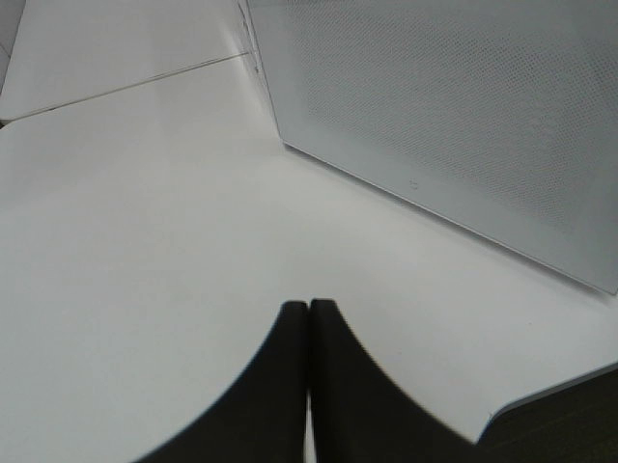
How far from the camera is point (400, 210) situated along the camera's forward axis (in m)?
0.469

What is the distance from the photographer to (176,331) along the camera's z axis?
0.420 metres

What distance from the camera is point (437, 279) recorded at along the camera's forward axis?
0.412 meters

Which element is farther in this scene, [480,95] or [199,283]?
[199,283]

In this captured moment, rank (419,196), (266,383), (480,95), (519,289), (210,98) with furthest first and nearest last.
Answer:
1. (210,98)
2. (419,196)
3. (519,289)
4. (480,95)
5. (266,383)

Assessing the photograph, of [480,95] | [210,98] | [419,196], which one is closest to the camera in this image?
[480,95]

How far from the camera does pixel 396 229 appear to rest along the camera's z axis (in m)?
0.455

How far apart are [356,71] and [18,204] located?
1.433 ft

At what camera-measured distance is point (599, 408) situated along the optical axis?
0.340 meters

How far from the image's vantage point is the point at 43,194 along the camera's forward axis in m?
0.577

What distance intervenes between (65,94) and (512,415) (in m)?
0.719

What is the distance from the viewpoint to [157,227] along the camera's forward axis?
509 mm

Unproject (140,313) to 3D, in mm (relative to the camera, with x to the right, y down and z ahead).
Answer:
(-153, 95, 439)

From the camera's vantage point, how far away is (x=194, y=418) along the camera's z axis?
0.366m

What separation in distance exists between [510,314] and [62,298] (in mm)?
407

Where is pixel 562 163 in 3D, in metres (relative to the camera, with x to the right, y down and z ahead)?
(0.166, -0.031, 0.313)

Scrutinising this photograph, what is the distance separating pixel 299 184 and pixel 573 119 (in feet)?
0.934

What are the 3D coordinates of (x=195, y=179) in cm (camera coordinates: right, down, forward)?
(-12.9, -3.5, 55.0)

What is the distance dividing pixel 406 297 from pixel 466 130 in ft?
0.482

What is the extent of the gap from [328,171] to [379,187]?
2.48 inches

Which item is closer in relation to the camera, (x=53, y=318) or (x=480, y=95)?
(x=480, y=95)

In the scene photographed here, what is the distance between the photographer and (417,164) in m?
0.418

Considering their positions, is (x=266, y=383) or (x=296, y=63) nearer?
(x=266, y=383)
